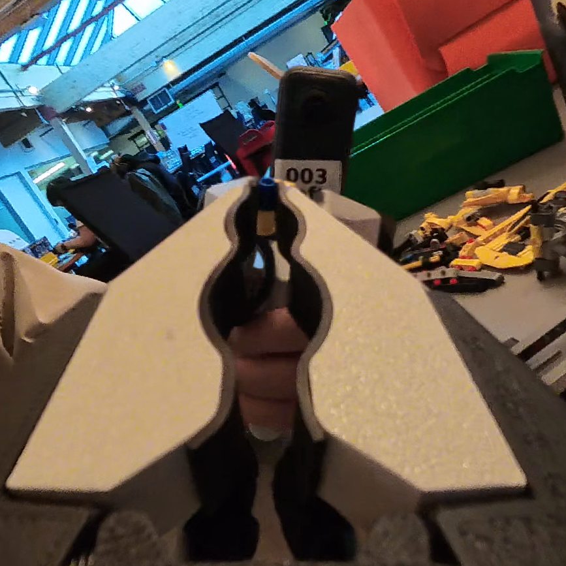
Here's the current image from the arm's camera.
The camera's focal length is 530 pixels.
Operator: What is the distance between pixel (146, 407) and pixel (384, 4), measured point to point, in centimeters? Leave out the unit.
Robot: 83.6
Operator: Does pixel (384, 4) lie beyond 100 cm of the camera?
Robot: no
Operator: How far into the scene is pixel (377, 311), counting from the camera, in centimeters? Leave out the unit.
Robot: 9.2
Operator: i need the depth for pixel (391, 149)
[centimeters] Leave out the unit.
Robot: 60.1
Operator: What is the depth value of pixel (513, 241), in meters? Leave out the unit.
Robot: 0.432
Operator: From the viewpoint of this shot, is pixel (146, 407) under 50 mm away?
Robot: no
